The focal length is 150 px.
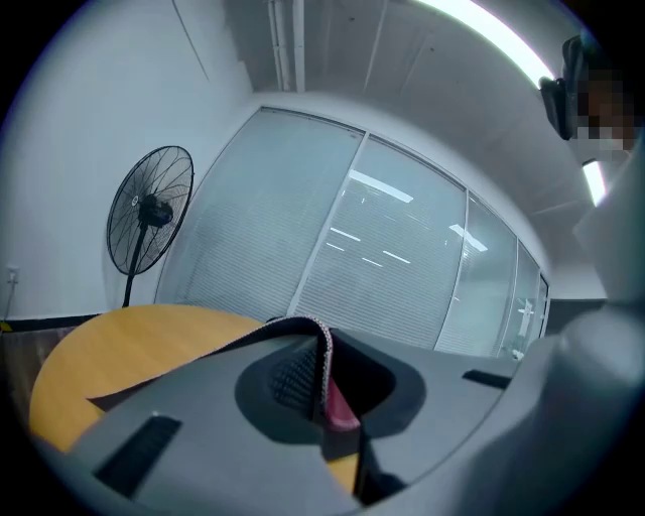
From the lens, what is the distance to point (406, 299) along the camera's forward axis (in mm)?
903

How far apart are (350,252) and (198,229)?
3.446 feet

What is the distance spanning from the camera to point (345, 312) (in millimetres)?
874

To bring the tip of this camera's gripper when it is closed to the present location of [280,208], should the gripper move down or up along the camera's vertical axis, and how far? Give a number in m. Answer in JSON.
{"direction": "up", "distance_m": 0.381}

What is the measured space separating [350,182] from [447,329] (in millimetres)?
1290

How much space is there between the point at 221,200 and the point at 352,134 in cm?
113.7

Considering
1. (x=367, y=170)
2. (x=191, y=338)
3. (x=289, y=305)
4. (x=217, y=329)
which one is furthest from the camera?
(x=367, y=170)

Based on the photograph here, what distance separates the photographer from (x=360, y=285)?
0.897 m

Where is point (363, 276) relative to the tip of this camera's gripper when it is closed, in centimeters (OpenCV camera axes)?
(24.0, 5.4, 79.5)

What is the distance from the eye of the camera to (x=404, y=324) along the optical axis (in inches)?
34.79

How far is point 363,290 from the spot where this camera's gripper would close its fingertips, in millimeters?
832

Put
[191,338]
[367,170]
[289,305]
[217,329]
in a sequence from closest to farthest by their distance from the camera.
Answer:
[191,338] < [217,329] < [289,305] < [367,170]

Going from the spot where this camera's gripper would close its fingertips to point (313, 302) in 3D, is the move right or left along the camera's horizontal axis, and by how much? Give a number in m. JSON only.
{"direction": "left", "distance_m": 0.059}

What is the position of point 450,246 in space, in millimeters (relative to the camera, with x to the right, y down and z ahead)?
(990, -98, 967)

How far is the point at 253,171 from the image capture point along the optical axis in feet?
3.099

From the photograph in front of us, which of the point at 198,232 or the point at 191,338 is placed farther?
the point at 198,232

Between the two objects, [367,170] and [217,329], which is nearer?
[217,329]

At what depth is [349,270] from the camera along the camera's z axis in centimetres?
90.4

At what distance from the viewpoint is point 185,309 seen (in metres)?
0.488

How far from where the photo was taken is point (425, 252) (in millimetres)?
947

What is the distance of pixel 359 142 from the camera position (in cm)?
102.5

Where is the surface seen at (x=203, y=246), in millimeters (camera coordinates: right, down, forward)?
(-804, -85, 869)

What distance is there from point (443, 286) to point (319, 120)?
1659 millimetres

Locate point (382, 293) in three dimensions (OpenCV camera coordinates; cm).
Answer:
(37.3, 21.7, 89.9)

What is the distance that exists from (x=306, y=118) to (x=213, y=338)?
1622mm

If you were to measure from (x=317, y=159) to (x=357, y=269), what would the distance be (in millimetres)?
823
